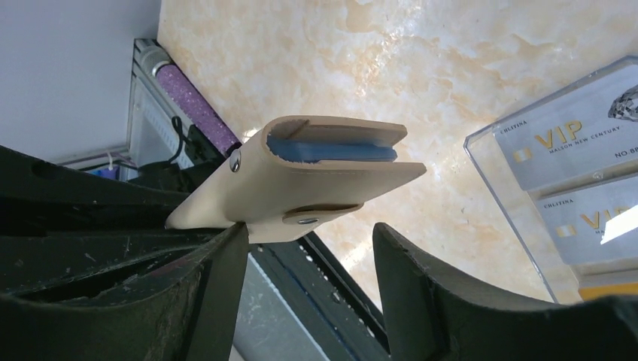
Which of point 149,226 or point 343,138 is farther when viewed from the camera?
point 149,226

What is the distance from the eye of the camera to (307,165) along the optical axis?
0.090 m

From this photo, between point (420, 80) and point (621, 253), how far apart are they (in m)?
0.194

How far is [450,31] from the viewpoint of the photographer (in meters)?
0.258

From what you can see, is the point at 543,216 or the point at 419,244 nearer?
the point at 543,216

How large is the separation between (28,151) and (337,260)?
24.75 inches

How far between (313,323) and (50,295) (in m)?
0.436

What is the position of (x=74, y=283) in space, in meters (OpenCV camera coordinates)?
(-0.081, 0.033, 0.107)

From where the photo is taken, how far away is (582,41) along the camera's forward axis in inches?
8.27

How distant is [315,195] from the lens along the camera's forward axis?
11.1cm

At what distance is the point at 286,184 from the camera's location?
9.8cm

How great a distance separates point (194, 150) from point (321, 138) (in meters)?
0.494

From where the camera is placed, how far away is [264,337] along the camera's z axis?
23.98 inches

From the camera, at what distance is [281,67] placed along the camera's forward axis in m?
0.387

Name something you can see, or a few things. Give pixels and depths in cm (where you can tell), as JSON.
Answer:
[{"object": "silver-grey credit cards", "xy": [579, 139], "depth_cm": 21.4}, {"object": "clear plastic tray", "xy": [506, 208]}]

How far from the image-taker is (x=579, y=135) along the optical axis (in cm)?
21.3

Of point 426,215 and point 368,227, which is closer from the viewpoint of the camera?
point 426,215

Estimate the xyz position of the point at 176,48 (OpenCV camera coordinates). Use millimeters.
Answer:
(-228, -215, 516)
